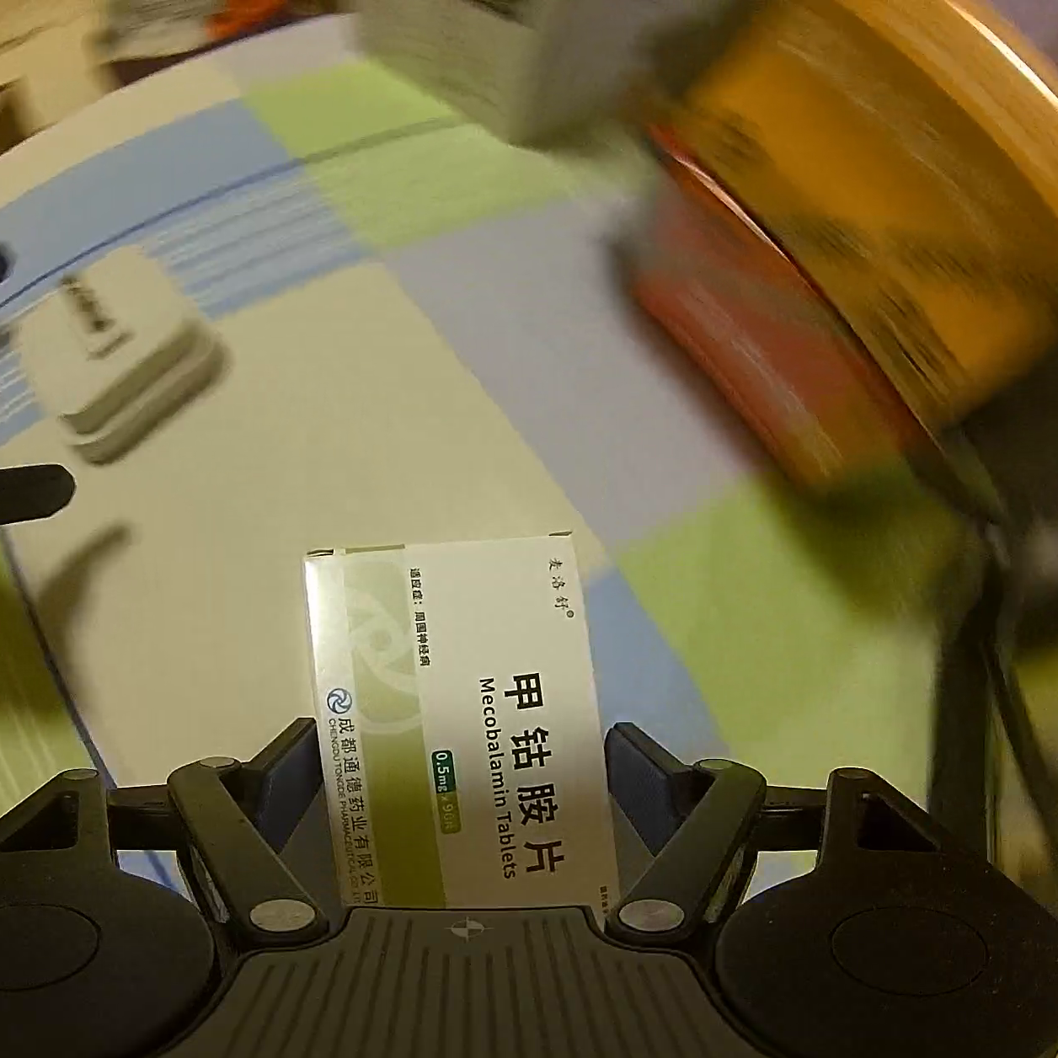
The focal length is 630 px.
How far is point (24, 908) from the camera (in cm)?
4.8
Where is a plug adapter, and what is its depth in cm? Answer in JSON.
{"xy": [127, 354], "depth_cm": 16.3}
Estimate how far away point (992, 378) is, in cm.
10.3
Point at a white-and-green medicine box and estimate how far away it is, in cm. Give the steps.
Location: (458, 716)
Endpoints: (320, 748), (599, 716)
Size in pixels = sqrt((599 - 320)^2 + (748 - 716)^2) = 281 px
Physical size ≈ 5.9 cm
Depth = focal length * physical size / size in pixels = 630 * 5.9 / 281 = 13.2 cm
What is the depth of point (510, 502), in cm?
19.8
